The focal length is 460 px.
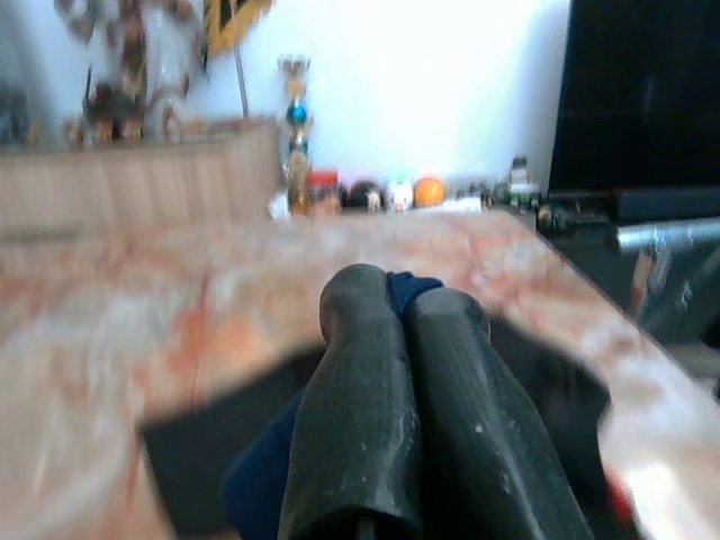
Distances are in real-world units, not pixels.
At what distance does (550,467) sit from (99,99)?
1257mm

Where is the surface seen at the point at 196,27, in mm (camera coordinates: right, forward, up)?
(-457, 1221, 651)

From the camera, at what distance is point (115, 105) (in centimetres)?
106.2

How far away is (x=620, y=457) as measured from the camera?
31.0 cm

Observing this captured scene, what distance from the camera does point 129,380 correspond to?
15.82 inches

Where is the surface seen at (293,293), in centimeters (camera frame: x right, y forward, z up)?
(-8.8, 55.4, -2.9)

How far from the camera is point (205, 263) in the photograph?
0.656 meters

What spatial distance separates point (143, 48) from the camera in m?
1.098

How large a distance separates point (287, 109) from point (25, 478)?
126.9 cm

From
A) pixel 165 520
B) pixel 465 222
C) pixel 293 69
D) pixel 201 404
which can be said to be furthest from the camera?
pixel 293 69

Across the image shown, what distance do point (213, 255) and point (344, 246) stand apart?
0.198 metres

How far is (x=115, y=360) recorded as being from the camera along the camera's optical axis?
0.433 metres

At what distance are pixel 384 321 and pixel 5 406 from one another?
43.6cm

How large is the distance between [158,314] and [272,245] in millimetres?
235

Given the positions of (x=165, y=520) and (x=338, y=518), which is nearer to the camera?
(x=338, y=518)

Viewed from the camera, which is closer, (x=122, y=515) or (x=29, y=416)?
(x=122, y=515)

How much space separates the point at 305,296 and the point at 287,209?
0.730 metres

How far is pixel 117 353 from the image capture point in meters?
0.443

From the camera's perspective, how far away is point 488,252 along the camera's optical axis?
0.671 meters

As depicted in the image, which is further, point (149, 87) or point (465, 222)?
point (149, 87)

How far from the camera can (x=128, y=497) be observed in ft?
0.950

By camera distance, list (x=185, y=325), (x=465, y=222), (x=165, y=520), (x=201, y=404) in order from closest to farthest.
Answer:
1. (x=165, y=520)
2. (x=201, y=404)
3. (x=185, y=325)
4. (x=465, y=222)

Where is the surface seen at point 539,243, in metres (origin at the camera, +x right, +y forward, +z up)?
(0.269, 0.708, 0.040)
